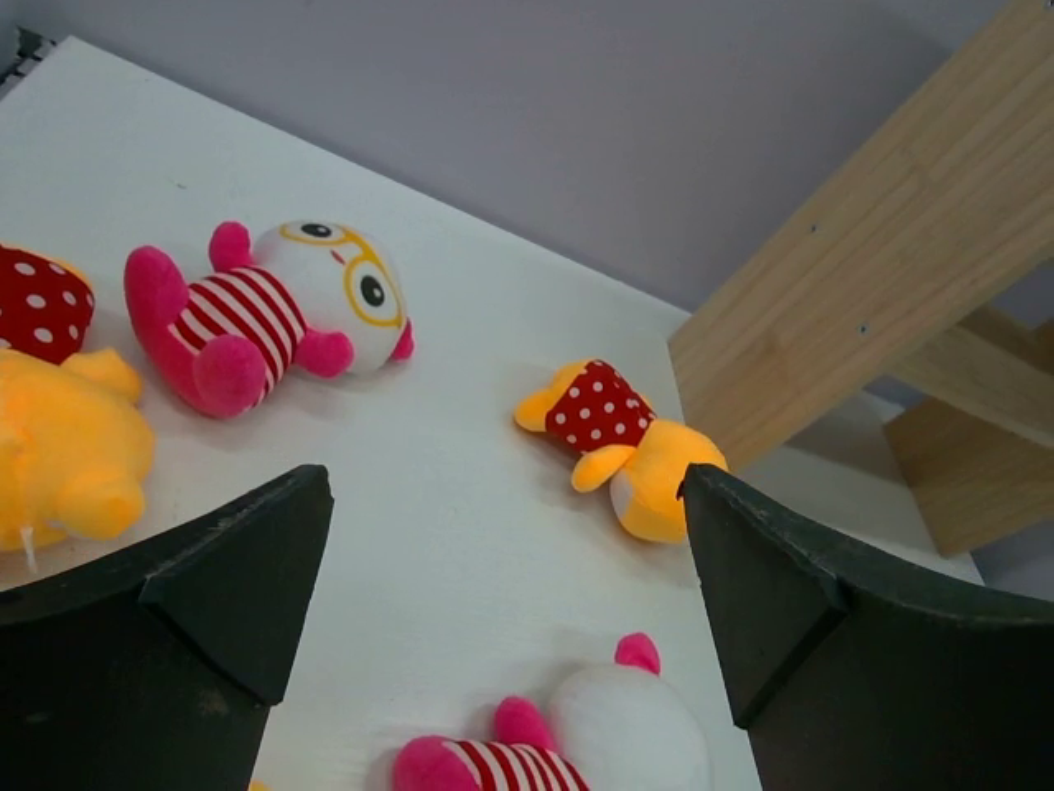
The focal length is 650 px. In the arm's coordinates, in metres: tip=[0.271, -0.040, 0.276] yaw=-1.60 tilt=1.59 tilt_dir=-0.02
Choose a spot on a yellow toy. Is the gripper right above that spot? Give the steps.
Yellow toy: pixel (631, 449)
Where the gripper would land: (268, 737)
Error right in the image ≈ 0.216 m
Error up in the image ≈ 0.222 m
Image right, in the arm's axes = (cos(yaw), sin(yaw)) = (cos(-1.60), sin(-1.60)) = (-0.029, -1.000)
Image up, in the arm's axes = (-sin(yaw), cos(yaw)) = (1.000, -0.029)
Move = error right * image right + error up * image up = 0.216 * (-0.029, -1.000) + 0.222 * (1.000, -0.029) = (0.216, -0.222) m
Target = tip + move = (0.271, -0.040) + (0.216, -0.222) = (0.487, -0.262) m
Length of the move = sqrt(0.216^2 + (-0.222)^2) = 0.310 m
Lined up (within 0.02 m)? 0.310 >= 0.02, so no
